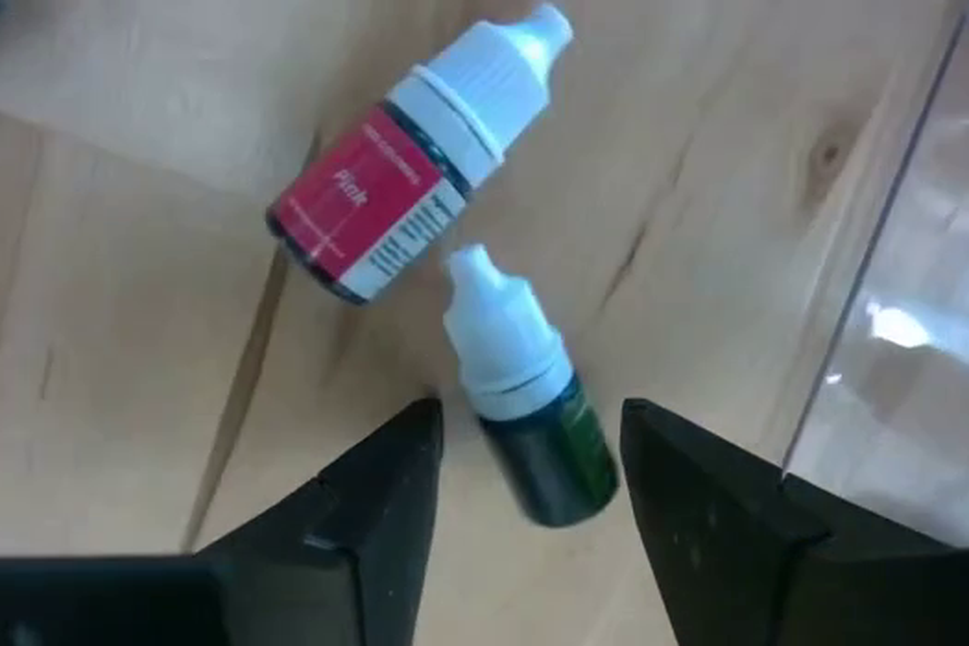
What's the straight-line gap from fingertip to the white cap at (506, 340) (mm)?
The gap between the jaw tips and the white cap at (506, 340) is about 26 mm.
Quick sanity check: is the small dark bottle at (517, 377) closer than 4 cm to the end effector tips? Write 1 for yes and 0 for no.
1
